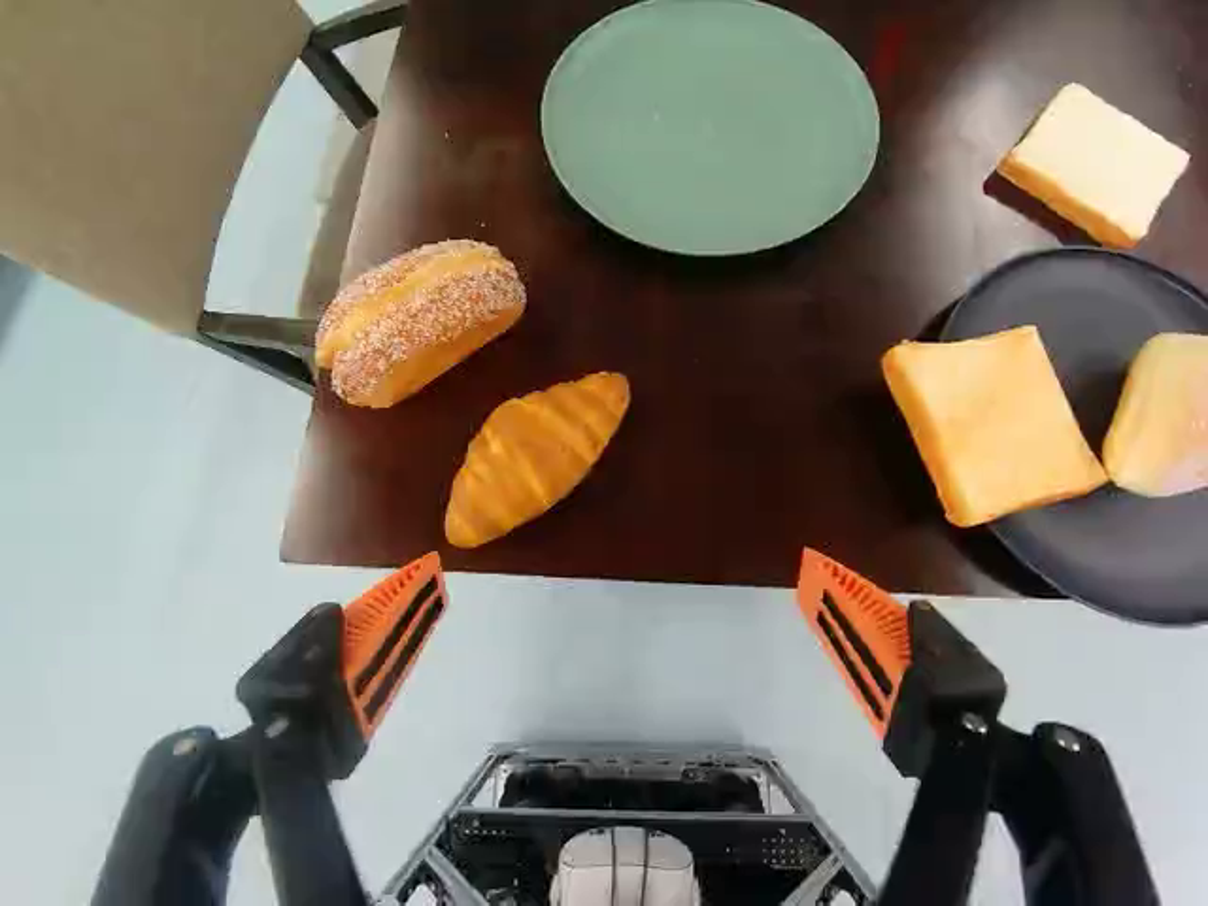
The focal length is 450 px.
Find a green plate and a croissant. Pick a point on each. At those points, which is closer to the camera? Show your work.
Green plate: pixel (708, 125), depth ~ 34.4 cm
Croissant: pixel (538, 461), depth ~ 25.2 cm
Depths: 25.2 < 34.4
Closer: croissant
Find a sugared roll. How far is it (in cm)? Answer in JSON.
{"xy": [421, 325], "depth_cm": 26.2}
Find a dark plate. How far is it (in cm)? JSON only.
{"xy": [1078, 312], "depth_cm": 30.6}
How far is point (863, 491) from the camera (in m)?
0.29
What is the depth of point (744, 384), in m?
0.31
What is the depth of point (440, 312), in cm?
26.4
